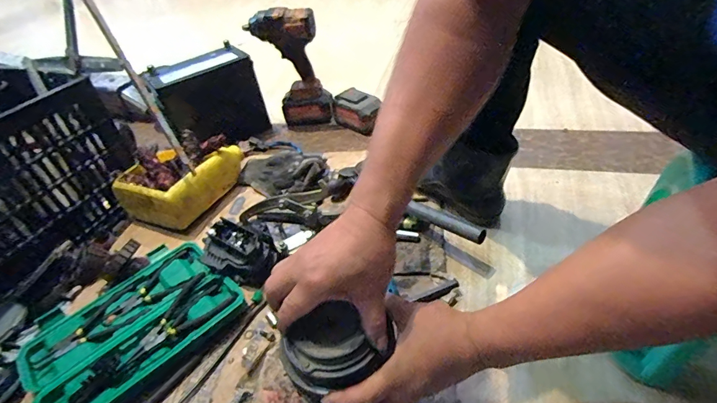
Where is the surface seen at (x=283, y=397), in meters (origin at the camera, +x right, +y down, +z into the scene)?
(-0.099, 0.258, 0.526)

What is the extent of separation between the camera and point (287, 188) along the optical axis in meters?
0.822

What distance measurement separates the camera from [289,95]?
1069mm

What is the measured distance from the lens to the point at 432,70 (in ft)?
1.113

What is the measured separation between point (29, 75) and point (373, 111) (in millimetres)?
711

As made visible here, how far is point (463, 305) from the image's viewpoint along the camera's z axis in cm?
60.1

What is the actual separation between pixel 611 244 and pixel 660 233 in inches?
1.38

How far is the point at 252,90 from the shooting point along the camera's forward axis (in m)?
1.037

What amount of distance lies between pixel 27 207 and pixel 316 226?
1.730 ft

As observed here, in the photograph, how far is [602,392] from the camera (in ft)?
1.592

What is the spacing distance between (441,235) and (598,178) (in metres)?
0.333

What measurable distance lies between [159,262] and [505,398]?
588 millimetres

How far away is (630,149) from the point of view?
82.0 cm

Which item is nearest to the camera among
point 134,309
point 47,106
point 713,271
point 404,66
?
point 713,271

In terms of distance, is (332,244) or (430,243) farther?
(430,243)

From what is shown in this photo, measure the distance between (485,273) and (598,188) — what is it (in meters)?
0.294

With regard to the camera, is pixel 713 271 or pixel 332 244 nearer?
pixel 713 271

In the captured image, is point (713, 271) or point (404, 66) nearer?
point (713, 271)

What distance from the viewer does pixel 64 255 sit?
2.353 ft

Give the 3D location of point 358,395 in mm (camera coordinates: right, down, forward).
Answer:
(0, 175, 358)

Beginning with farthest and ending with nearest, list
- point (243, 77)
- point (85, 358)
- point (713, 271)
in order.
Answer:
point (243, 77) > point (85, 358) > point (713, 271)

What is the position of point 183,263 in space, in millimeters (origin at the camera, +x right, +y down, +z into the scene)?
(-309, 109, 703)

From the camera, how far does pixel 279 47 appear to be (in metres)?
0.967
